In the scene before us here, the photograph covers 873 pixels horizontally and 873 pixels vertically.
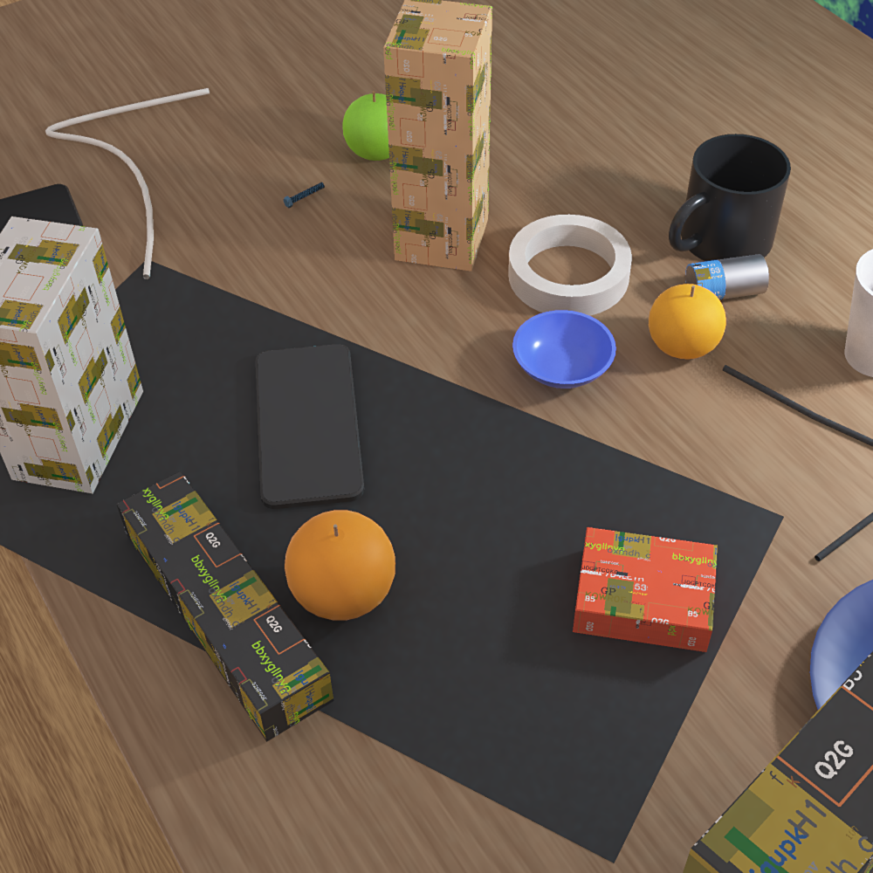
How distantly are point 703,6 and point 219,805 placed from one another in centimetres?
98.6

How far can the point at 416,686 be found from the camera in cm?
86.2

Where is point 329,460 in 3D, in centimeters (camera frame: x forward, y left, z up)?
(97.7, 8.0, -1.8)

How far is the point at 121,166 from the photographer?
1.223 m

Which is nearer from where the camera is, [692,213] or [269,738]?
[269,738]

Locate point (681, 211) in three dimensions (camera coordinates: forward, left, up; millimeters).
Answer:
(1071, -201, 184)

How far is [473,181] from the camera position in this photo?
3.454ft

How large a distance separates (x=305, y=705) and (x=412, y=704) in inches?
2.75

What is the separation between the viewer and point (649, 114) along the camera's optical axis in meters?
1.263

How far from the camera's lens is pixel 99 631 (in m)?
0.894

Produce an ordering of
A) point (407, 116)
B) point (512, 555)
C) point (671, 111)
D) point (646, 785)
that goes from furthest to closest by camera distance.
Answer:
point (671, 111) > point (407, 116) > point (512, 555) > point (646, 785)

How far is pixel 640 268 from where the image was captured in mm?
1121

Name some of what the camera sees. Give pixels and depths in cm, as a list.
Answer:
- mug (727, 211): 107.8 cm

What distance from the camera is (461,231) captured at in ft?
3.577

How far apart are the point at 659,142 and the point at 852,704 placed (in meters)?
0.752

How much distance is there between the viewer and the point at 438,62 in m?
0.970

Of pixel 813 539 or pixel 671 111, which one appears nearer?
pixel 813 539

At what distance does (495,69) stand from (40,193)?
1.520 ft
